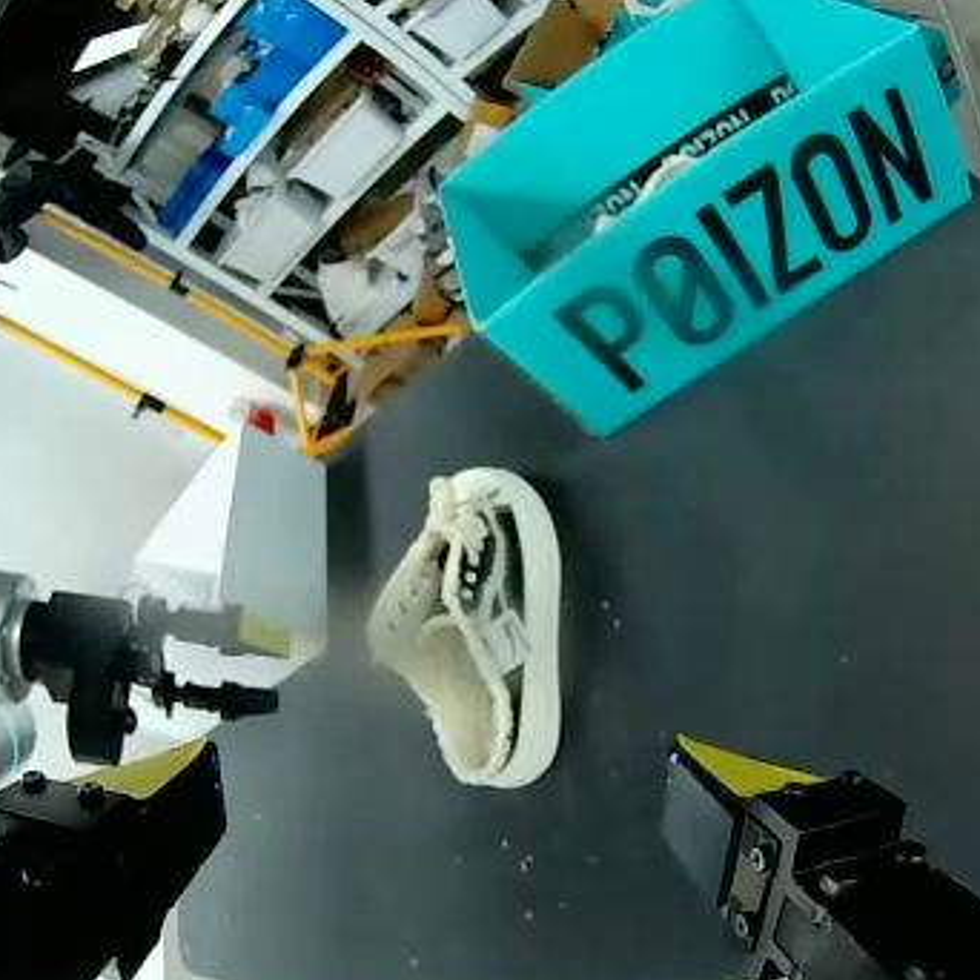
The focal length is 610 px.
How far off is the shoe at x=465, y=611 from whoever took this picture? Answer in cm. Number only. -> 39.3
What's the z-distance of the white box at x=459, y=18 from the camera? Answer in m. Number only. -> 1.468
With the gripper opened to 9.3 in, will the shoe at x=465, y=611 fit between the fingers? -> Yes.
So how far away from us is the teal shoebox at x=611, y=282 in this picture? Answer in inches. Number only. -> 14.3
